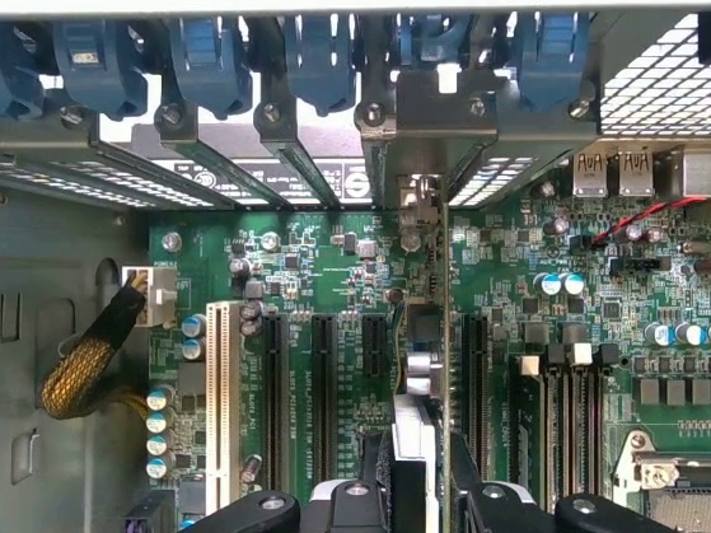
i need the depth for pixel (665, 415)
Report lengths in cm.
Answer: 20.1 cm
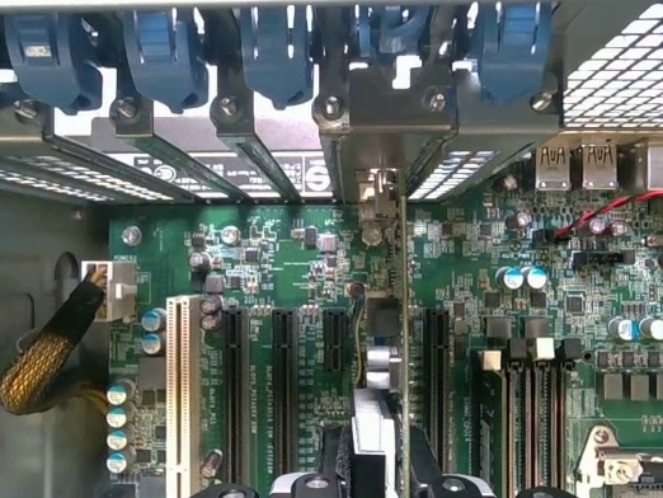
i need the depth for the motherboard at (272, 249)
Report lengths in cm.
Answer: 20.9 cm
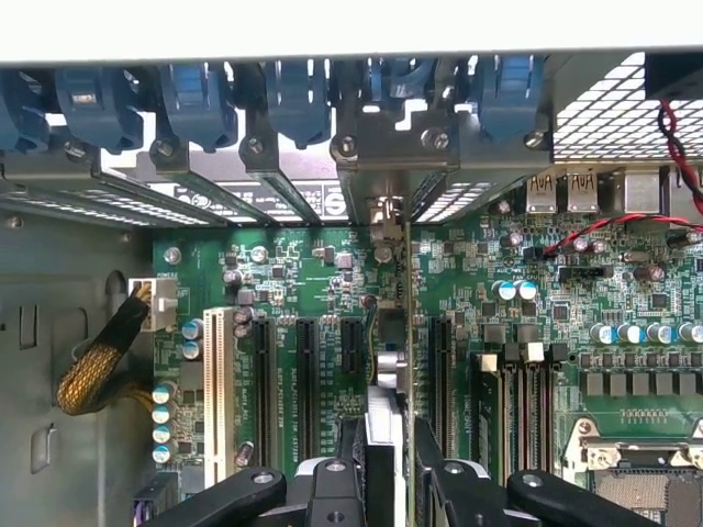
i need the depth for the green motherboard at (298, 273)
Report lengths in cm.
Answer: 20.7 cm
